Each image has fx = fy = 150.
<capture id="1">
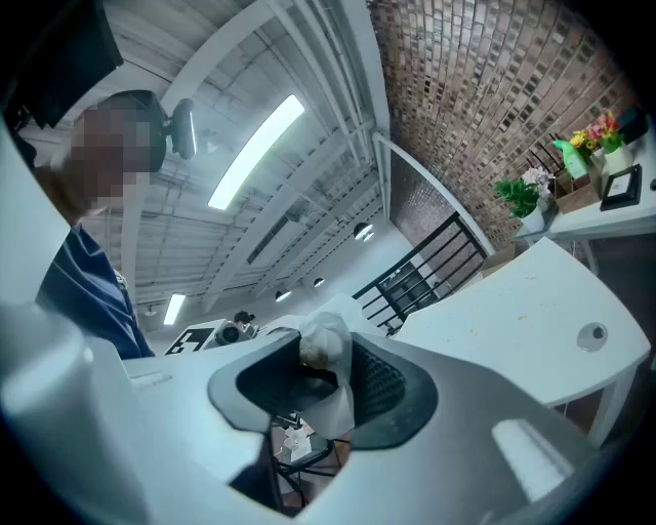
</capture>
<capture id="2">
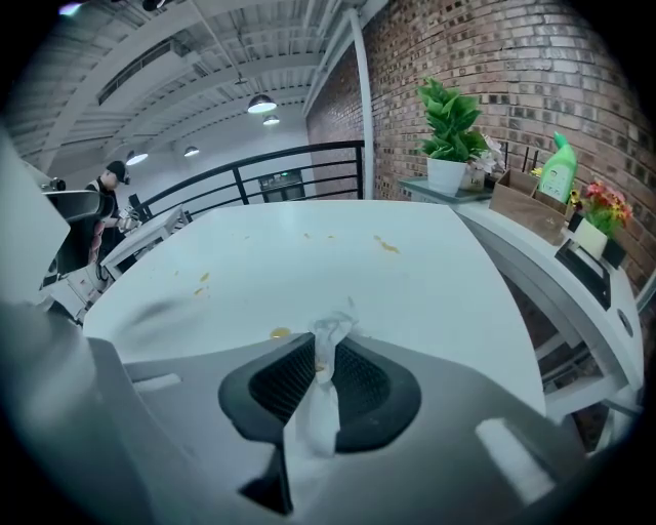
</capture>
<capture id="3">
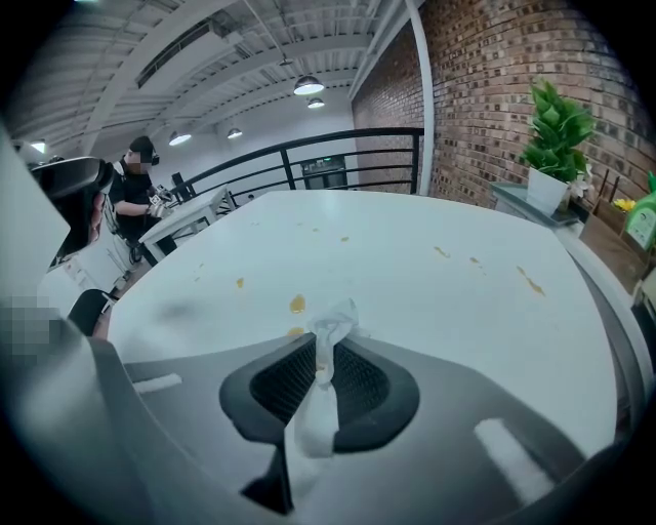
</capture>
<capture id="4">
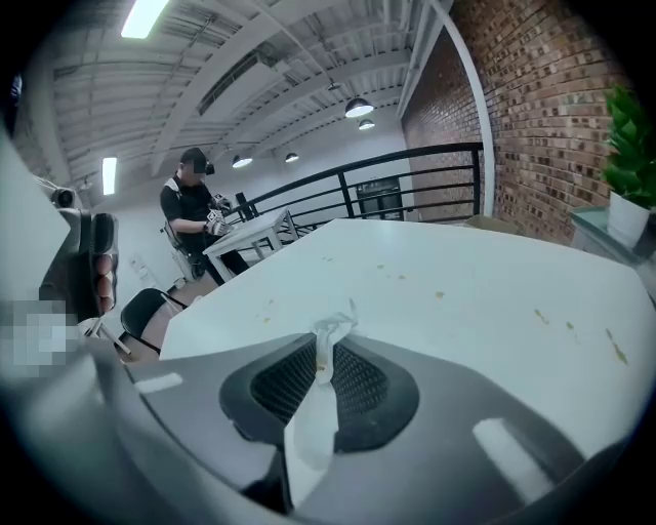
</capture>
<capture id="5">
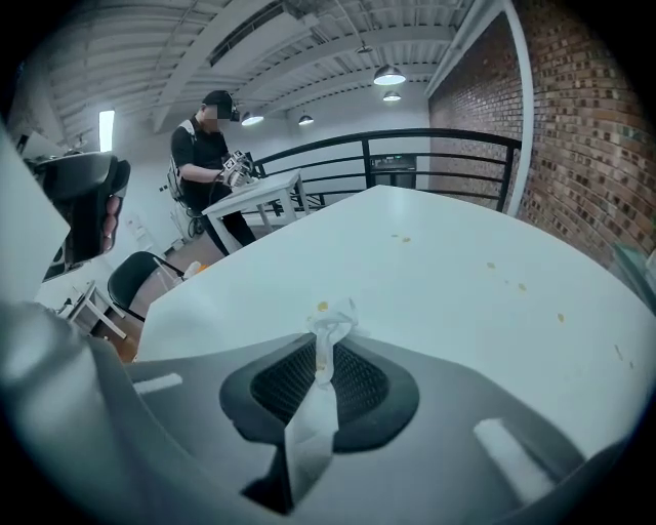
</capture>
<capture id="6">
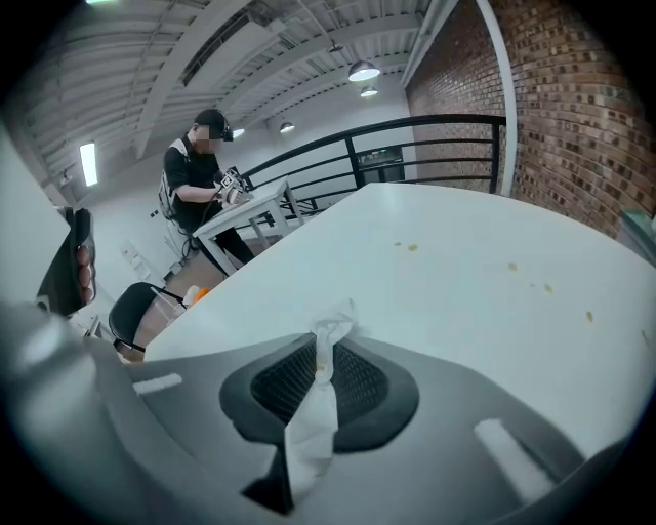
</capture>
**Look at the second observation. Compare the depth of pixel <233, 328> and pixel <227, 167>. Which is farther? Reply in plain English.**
Looks like pixel <227, 167>.

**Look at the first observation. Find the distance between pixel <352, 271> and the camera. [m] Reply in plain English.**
5.22 metres, roughly.

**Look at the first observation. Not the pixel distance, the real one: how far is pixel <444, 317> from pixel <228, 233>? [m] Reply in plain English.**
About 2.63 metres, straight-line.

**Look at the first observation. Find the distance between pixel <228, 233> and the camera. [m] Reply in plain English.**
The depth is 2.14 metres.

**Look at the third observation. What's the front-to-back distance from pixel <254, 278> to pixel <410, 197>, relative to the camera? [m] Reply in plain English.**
Roughly 0.11 metres farther from the camera.

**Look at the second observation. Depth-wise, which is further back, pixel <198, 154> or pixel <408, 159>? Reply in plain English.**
The more distant is pixel <198, 154>.

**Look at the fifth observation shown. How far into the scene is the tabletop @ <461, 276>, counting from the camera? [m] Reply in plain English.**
The tabletop @ <461, 276> sits about 0.12 metres away.

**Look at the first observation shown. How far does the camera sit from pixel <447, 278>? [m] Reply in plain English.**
About 1.63 metres.

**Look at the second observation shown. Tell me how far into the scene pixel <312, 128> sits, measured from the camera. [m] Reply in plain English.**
Estimated at 3.93 metres.

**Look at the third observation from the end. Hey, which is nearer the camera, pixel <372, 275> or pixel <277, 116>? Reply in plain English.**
I'd say pixel <372, 275>.

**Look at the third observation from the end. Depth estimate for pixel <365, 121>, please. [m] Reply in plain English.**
The depth is 3.44 metres.

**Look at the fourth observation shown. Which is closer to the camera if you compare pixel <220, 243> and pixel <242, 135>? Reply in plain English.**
Pretty sure it's pixel <220, 243>.

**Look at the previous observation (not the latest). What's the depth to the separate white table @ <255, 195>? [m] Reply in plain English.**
About 0.76 metres from the camera.

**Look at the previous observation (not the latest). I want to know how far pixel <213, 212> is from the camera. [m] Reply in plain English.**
Depth: 0.83 metres.

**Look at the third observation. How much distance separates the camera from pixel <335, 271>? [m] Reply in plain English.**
0.16 metres or so.

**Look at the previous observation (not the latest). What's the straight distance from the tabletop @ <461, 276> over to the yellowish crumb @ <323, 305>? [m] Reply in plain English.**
Roughly 0.14 metres in a straight line.

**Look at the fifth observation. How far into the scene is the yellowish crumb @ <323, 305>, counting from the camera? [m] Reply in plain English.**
I'd say 0.14 metres.

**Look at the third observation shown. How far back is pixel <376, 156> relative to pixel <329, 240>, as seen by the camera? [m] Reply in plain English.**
It's 2.81 metres farther away.

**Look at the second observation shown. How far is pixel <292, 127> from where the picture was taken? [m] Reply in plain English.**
About 4.46 metres from the camera.

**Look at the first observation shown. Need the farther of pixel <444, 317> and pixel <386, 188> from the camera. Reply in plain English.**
Pixel <386, 188>.

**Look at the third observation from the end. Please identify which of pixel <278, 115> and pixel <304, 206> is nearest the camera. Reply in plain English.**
Pixel <278, 115>, it seems.

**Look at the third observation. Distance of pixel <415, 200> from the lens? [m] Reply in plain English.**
Approximately 0.27 metres.

